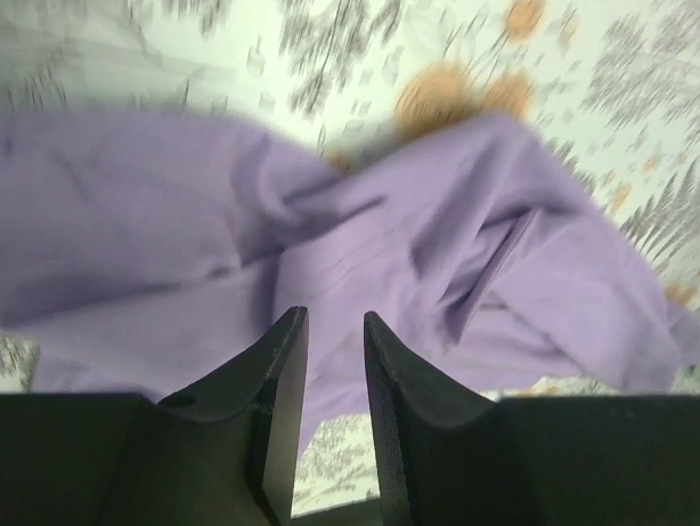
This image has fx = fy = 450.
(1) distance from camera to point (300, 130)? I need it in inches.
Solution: around 7.2in
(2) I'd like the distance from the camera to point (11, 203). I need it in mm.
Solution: around 134mm
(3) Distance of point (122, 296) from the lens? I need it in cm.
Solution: around 16.3cm
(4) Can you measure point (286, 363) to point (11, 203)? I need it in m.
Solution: around 0.107m
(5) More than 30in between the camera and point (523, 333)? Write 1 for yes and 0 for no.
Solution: 0
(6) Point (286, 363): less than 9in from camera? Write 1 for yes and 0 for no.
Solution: 1
